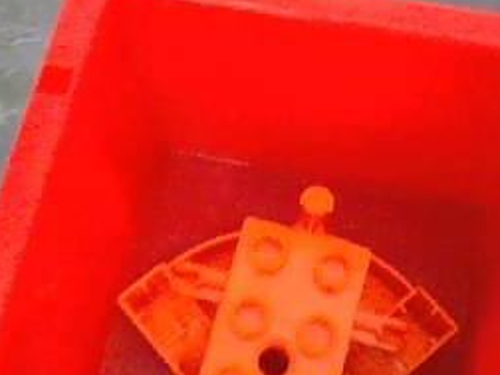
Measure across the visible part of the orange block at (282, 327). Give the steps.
True size ≈ 3.1 cm
Opposite edges: (218, 311), (348, 344)
Apparent size = √((348 - 218)² + (344 - 311)²) = 134 px
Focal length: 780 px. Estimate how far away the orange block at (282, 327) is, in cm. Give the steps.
Depth = focal length · true size / apparent size = 780 · 3.1 / 134 = 18.0 cm
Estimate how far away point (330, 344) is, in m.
0.180
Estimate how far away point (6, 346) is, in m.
0.151
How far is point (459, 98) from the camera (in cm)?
17.9
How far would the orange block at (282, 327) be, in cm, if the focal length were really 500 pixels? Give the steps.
Depth = focal length · true size / apparent size = 500 · 3.1 / 134 = 11.6 cm
